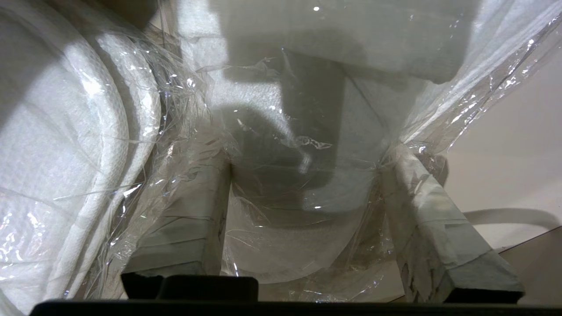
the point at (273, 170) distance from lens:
13.2 cm
